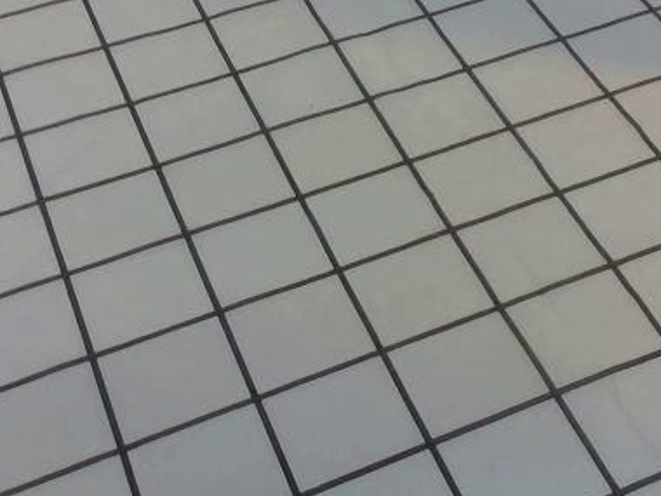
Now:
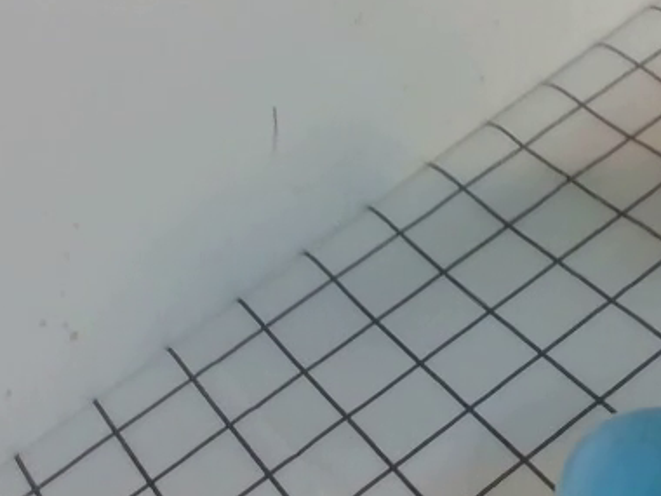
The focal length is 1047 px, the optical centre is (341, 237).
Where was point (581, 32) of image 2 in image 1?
out of view
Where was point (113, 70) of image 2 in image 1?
out of view
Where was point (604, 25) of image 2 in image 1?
out of view
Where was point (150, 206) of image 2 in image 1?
out of view
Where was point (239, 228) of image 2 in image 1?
out of view
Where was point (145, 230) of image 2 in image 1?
out of view
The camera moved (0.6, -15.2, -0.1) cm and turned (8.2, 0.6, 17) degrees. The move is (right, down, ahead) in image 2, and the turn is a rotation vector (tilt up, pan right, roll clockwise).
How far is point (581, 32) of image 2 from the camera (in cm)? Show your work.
Same point in image 1: out of view, so can't triangulate
Depth by eye: about 69.2 cm
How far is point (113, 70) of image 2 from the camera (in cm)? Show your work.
Same point in image 1: out of view, so can't triangulate
Depth by eye: about 50.0 cm
